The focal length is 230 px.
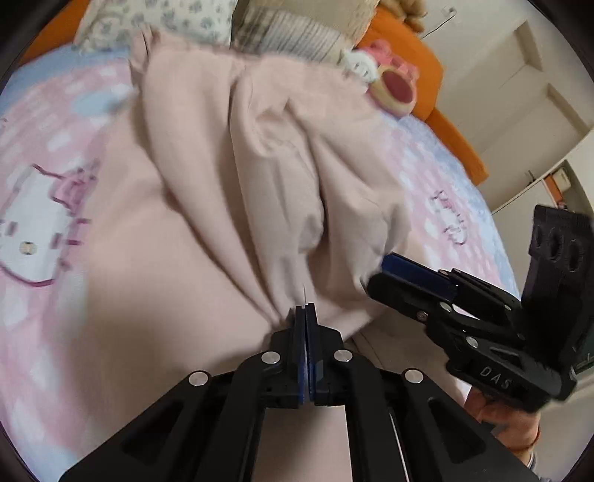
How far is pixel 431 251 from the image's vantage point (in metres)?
0.28

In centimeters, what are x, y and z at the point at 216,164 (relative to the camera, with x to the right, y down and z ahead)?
(-5.0, -5.4, 12.2)

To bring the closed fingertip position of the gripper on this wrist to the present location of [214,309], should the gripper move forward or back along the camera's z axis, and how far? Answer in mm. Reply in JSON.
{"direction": "back", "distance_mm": 22}

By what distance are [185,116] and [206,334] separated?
5.28 inches

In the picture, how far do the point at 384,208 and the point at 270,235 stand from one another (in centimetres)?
6.5

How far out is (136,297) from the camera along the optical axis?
93 mm

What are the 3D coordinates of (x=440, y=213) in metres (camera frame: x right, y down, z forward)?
(0.268, -0.077, 0.368)

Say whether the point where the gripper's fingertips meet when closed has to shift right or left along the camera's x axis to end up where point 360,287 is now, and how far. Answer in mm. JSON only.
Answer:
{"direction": "right", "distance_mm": 35}

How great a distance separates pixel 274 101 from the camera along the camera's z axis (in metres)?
0.13

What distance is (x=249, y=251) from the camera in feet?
0.40

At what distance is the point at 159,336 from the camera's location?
9.2cm

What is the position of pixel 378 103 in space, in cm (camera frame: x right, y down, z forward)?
(26.7, -51.0, 61.0)

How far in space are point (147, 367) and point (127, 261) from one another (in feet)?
0.19

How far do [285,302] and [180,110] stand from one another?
0.14m

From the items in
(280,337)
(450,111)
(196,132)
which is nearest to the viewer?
(280,337)

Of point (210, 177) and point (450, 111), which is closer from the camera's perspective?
point (210, 177)

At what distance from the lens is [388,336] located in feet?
0.45

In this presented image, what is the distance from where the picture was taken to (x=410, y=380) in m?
0.06

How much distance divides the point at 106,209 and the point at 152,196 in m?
0.03

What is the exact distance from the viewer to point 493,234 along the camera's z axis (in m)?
0.56

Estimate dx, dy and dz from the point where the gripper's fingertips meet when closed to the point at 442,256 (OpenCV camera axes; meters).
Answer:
(0.218, -0.031, 0.166)

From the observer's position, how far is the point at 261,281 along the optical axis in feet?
0.40

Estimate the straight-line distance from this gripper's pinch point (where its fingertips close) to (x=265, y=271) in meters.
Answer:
0.03

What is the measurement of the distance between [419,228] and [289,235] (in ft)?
0.83

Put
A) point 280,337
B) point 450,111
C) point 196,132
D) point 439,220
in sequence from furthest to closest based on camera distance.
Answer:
point 450,111 → point 439,220 → point 196,132 → point 280,337

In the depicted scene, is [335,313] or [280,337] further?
[335,313]

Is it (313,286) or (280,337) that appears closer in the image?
(280,337)
